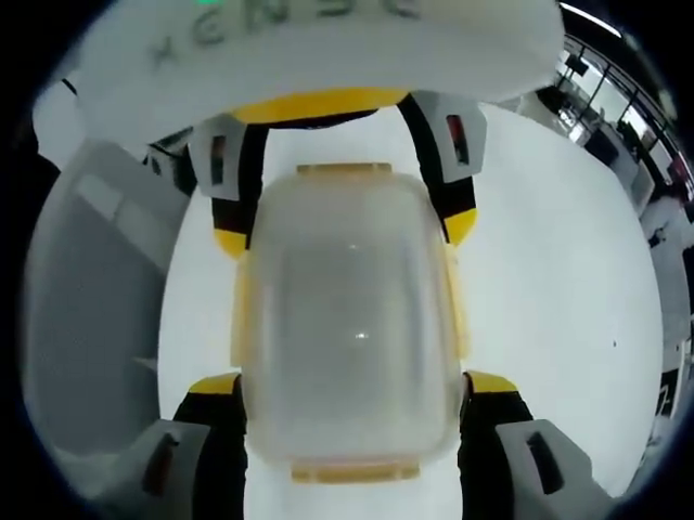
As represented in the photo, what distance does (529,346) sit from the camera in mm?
162

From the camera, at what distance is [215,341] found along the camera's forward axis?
165 mm

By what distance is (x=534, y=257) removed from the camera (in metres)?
0.20

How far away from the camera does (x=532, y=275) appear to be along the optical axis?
18.8 centimetres

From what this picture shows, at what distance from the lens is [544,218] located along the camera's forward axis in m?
0.22

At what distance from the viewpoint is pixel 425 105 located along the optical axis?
2.54 inches

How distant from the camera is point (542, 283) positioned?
18.5 centimetres

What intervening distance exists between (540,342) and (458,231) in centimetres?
16.9

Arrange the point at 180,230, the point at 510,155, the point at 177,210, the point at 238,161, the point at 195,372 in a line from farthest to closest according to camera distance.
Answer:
the point at 510,155, the point at 177,210, the point at 180,230, the point at 195,372, the point at 238,161

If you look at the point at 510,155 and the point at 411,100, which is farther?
the point at 510,155

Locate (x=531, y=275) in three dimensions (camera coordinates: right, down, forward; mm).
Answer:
(193, 9, 188)

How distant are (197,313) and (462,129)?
0.757 ft

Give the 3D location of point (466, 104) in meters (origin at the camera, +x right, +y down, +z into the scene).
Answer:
(0.043, -0.060, 0.061)

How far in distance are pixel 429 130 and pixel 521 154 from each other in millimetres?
340

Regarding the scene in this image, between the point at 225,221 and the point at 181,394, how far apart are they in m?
0.17

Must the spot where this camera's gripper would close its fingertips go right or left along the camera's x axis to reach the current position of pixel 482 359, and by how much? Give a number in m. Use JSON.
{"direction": "right", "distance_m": 0.101}

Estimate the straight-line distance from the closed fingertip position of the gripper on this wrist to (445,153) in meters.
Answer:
0.12

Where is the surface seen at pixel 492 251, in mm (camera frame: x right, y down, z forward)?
(142, -15, 197)

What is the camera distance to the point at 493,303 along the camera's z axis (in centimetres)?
17.8

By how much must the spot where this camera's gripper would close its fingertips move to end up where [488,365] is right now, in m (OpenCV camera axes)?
(0.108, 0.030, 0.031)

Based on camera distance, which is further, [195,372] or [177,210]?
[177,210]

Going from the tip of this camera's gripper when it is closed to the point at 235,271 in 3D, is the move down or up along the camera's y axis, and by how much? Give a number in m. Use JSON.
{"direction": "up", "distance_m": 0.051}

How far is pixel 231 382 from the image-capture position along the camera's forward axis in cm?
8.4

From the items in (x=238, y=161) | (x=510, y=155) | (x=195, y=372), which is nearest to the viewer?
(x=238, y=161)

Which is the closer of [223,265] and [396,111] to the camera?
[223,265]

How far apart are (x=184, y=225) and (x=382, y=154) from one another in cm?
23.9

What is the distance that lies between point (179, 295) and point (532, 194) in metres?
0.44
